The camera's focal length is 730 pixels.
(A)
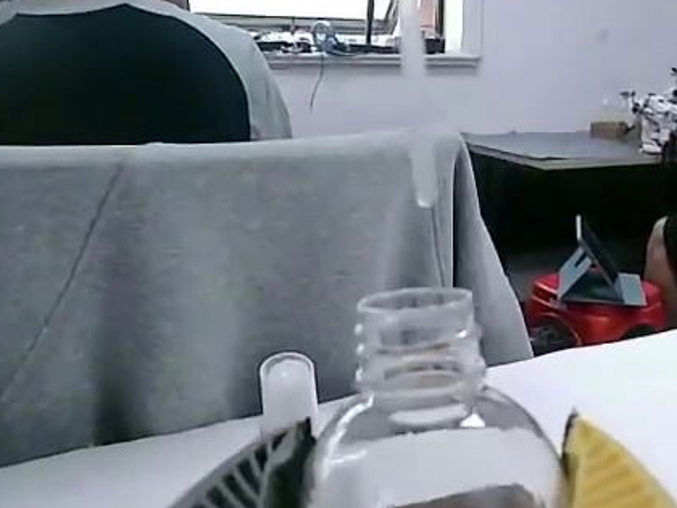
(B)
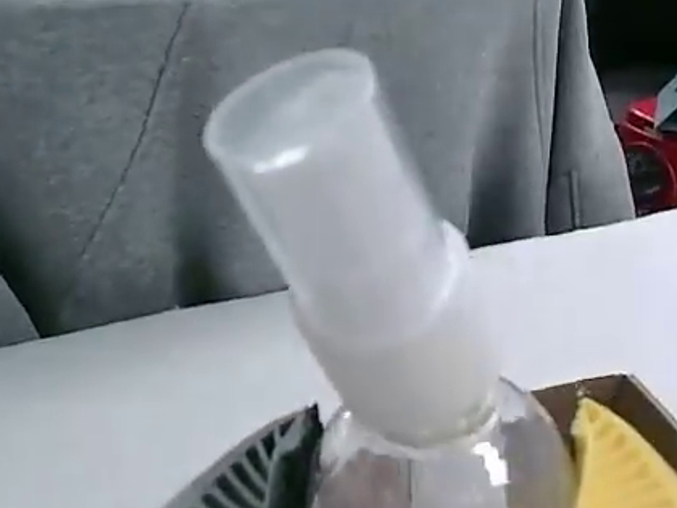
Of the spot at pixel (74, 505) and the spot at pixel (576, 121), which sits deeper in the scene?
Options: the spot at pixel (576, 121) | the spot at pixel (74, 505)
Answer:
the spot at pixel (576, 121)
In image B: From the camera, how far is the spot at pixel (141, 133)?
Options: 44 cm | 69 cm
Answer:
44 cm
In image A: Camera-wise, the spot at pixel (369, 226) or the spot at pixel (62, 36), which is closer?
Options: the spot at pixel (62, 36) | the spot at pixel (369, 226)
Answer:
the spot at pixel (369, 226)
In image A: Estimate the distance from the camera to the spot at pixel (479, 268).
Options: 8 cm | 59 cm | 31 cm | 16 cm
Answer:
59 cm
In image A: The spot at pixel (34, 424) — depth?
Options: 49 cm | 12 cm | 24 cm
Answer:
49 cm
